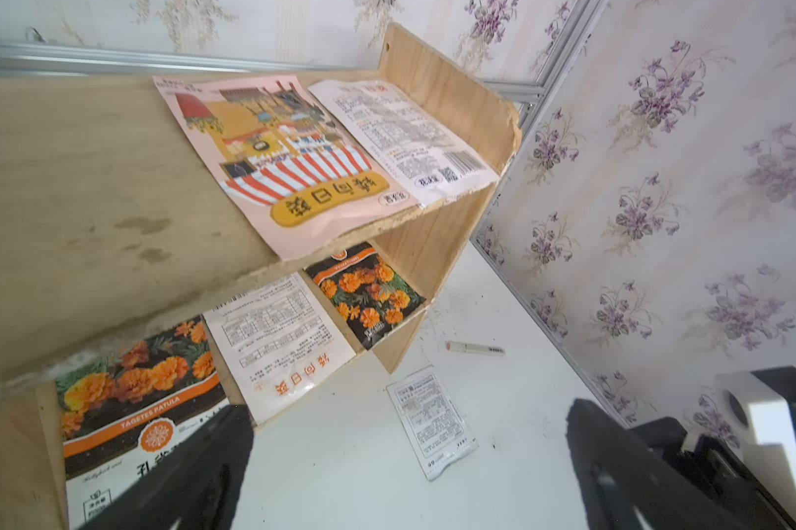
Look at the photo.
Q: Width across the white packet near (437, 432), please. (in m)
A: 0.099 meters.
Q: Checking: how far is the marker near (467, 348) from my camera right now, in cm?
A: 69.1 centimeters.
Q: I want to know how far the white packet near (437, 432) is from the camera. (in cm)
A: 56.1 centimeters.
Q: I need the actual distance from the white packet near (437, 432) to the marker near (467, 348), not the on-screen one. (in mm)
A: 174 millimeters.
